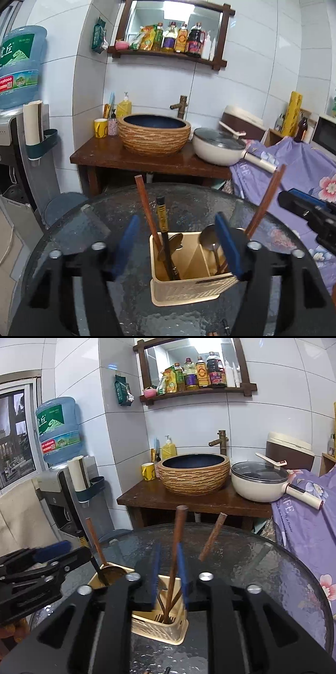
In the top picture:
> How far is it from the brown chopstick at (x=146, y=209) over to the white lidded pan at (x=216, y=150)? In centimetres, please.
58.6 cm
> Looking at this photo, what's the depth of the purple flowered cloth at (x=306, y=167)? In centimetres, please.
65.5 cm
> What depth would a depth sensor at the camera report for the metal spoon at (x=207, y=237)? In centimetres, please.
19.5 cm
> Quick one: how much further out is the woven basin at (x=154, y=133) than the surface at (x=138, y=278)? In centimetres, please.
40.4 cm
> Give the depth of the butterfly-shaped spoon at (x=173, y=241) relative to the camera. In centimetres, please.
18.3 cm
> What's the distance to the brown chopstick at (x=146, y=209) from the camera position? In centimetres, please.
17.5 cm
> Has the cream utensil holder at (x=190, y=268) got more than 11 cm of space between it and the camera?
Yes
